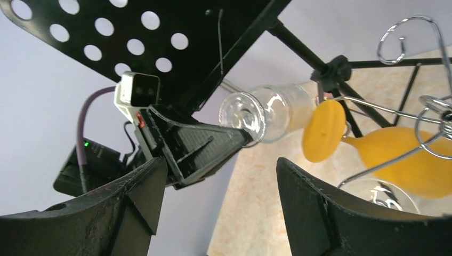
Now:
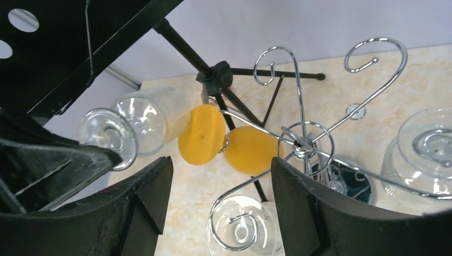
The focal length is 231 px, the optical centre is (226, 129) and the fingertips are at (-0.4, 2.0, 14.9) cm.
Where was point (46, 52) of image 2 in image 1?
[191, 63]
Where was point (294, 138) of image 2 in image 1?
[443, 109]
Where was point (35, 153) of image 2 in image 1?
[190, 131]
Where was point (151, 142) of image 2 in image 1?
[275, 129]
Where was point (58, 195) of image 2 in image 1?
[202, 165]
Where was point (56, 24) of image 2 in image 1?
[199, 41]
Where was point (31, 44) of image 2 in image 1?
[183, 59]
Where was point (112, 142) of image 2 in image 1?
[244, 123]
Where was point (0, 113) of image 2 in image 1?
[170, 107]
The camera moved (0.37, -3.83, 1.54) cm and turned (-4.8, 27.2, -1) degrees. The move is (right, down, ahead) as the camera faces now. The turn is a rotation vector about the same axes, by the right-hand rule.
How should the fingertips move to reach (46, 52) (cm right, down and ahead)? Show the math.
Match in image 1: (191, 63)
Lens distortion: small
Corrected for the turn = (191, 63) rotated by (4.8, -27.2, 1) degrees = (57, 22)
Shift in y = 22 − 52 = -30 px
Pixels from centre = 22 − 129 = -107 px
Depth = (focal length × move down − pixels from centre × move ahead) / shift = (231 × (-3.83) − (-107) × 1.54) / (-30) = (-884.73 − (-164.78)) / (-30) = -719.95 / (-30) = 24.0 cm
Right of the camera ≈ -19.0 cm
Down from the camera ≈ -8.2 cm
From the fingertips = (right, down, depth) − fingertips = (-19.0, -8.2, 24.0) − (-0.4, 2.0, 14.9) = (-18.6, -10.2, 9.1) cm
Between the fingers? no
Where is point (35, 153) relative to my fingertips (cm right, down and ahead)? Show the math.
Match in image 1: (190, 131)
Lens distortion: small
Corrected for the turn = (190, 131) rotated by (4.8, -27.2, 1) degrees = (58, 108)
Shift in y = 108 − 153 = -45 px
Pixels from centre = 108 − 129 = -21 px
Depth = (focal length × move down − pixels from centre × move ahead) / shift = (231 × (-3.83) − (-21) × 1.54) / (-45) = (-884.73 − (-32.34)) / (-45) = -852.39 / (-45) = 18.9 cm
Right of the camera ≈ -15.8 cm
Down from the camera ≈ 2.0 cm
From the fingertips = (right, down, depth) − fingertips = (-15.8, 2.0, 18.9) − (-0.4, 2.0, 14.9) = (-15.4, 0.0, 4.0) cm
Between the fingers? no
